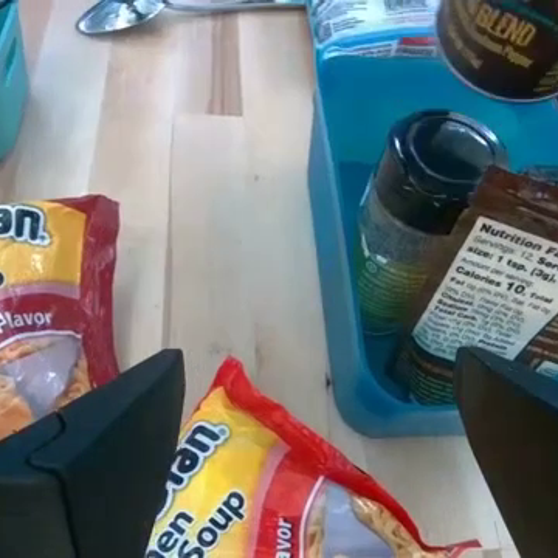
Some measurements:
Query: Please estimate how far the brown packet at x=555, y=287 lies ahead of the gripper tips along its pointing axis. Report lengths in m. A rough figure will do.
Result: 0.06 meters forward.
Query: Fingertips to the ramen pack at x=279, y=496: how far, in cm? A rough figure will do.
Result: Looks like 8 centimeters.
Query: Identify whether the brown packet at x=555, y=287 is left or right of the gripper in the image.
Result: That's right.
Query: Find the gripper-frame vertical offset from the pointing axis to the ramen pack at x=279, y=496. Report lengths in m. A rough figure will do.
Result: Shift 0.07 meters down.
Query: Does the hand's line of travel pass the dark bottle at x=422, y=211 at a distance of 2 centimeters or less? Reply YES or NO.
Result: NO
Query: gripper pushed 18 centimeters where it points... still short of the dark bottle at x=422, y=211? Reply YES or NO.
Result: NO
